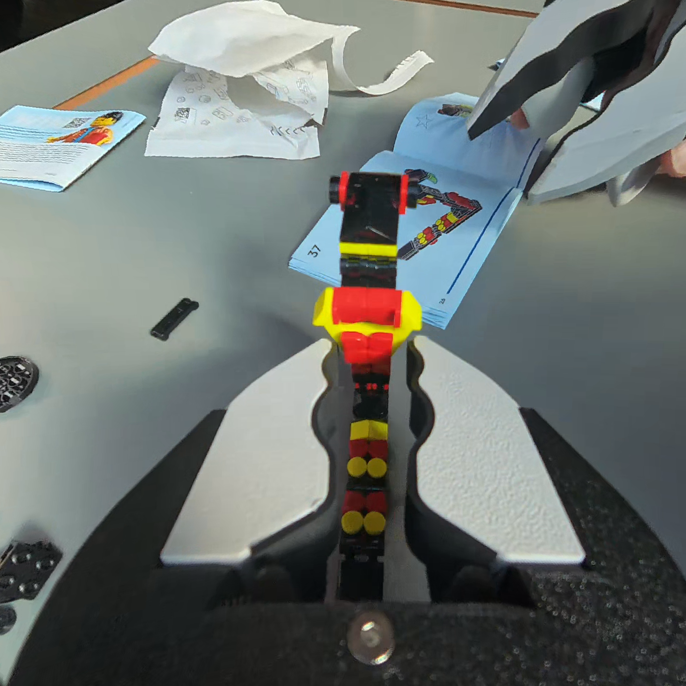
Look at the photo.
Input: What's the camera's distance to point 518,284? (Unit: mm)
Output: Depth: 220 mm.
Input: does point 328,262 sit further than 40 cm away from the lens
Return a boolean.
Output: False
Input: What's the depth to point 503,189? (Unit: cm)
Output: Close to 25.4 cm.
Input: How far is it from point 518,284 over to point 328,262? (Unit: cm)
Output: About 11.2 cm, straight-line.
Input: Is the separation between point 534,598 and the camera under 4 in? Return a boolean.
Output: True
